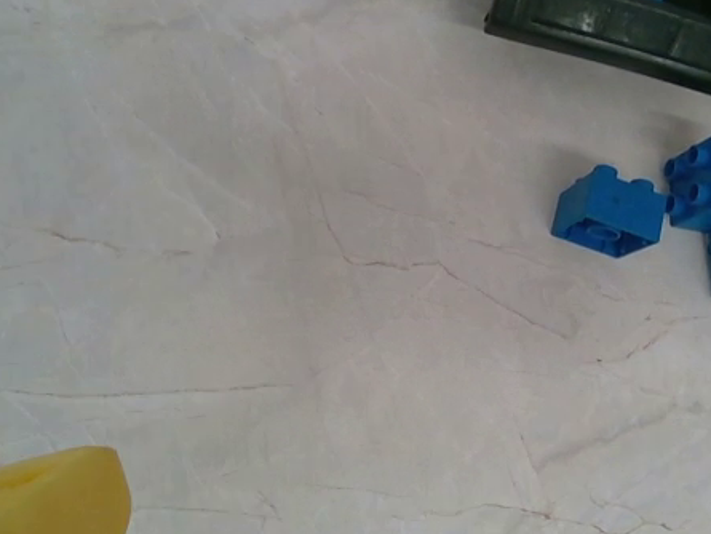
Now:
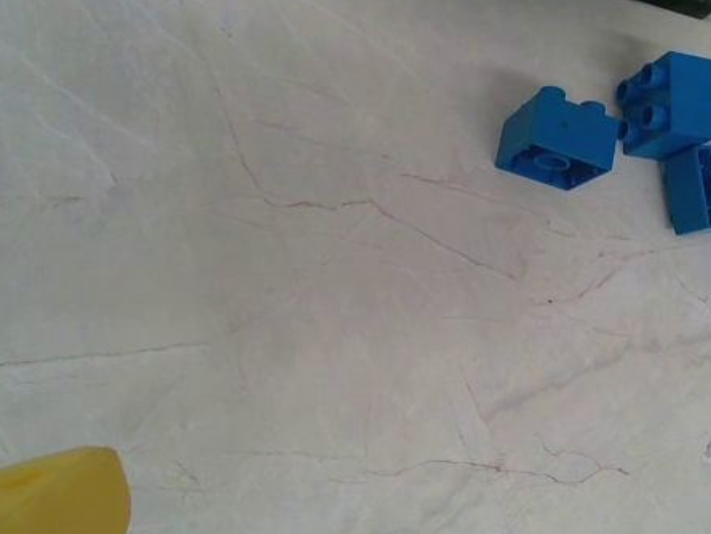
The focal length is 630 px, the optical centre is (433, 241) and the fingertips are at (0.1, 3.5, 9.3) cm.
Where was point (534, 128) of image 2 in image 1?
[588, 203]
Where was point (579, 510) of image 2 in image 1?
out of view
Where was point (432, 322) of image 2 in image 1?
[489, 374]
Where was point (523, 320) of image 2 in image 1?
[573, 377]
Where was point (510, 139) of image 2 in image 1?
[565, 211]
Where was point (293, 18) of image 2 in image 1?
[376, 100]
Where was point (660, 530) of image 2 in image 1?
out of view
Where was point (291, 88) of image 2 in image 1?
[372, 161]
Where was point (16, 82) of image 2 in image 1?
[144, 152]
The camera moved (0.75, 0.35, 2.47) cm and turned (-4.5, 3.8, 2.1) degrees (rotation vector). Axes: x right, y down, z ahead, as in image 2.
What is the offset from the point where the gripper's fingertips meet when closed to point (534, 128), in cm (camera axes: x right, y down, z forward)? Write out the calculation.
In image 1: (588, 203)
Lens distortion: small
Without the rotation = (588, 203) rotated by (4.5, -3.8, -2.1) degrees = (543, 149)
Parallax in y = 149 - 128 = 21 px
Pixels from centre = 149 - 241 = -92 px
Depth = (focal length * move down - pixels from centre * move ahead) / parallax = (630 * 0.35 - (-92) * 2.47) / 21 = (220.5 - (-227.24)) / 21 = 447.74 / 21 = 21.3 cm
Right of the camera = (x - centre x) * depth / focal length = (534 - 433) * 21.3 / 630 = 3.4 cm
Down from the camera = (y - centre y) * depth / focal length = (128 - 241) * 21.3 / 630 = -3.8 cm
Offset = (right, down, depth) - fingertips = (3.4, -3.8, 21.3) - (0.1, 3.5, 9.3) = (3.3, -7.3, 12.0) cm
Is that point where the fingertips would close? no
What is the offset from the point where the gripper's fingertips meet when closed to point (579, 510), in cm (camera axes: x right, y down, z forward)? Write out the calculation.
In image 1: out of view, so can't triangulate
Estimated depth ≈ 22.4 cm
Right of the camera = (x - centre x) * depth / focal length = (579 - 433) * 22.4 / 630 = 5.2 cm
Down from the camera = (y - centre y) * depth / focal length = (510 - 241) * 22.4 / 630 = 9.6 cm
Offset = (right, down, depth) - fingertips = (5.2, 9.6, 22.4) - (0.1, 3.5, 9.3) = (5.1, 6.1, 13.1) cm
Is that point where the fingertips would close? no
